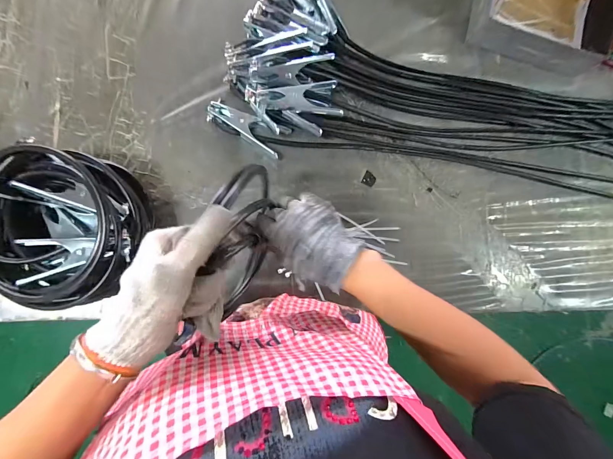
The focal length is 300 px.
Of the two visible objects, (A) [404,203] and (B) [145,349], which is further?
(A) [404,203]

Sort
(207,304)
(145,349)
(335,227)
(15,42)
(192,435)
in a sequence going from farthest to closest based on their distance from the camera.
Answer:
(15,42)
(335,227)
(207,304)
(145,349)
(192,435)

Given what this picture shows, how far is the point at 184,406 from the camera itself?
0.675ft

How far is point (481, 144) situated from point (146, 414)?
25.14 inches

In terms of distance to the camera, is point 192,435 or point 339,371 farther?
point 339,371

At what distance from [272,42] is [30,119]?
0.40 meters

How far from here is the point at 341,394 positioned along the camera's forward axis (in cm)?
20.5

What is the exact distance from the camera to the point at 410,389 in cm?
22.7

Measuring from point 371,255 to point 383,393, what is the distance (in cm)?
13.5

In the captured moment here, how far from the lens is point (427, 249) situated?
0.54 m

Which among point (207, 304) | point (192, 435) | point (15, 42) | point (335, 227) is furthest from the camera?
point (15, 42)

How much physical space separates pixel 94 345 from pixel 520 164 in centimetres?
69.8

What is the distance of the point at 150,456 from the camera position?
179mm

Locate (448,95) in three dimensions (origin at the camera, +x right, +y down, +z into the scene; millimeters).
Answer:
(265, -251, 565)

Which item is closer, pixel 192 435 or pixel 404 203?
pixel 192 435

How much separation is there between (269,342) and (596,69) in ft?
2.72

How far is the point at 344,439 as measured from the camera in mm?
185

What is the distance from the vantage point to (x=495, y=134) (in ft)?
1.88

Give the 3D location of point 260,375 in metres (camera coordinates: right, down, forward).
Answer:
(-0.035, 0.112, 0.231)

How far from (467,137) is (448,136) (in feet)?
0.12

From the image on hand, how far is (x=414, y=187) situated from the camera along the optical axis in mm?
543

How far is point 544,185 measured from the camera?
0.57 metres

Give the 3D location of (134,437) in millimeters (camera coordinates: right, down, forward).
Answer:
(-110, 134, 194)
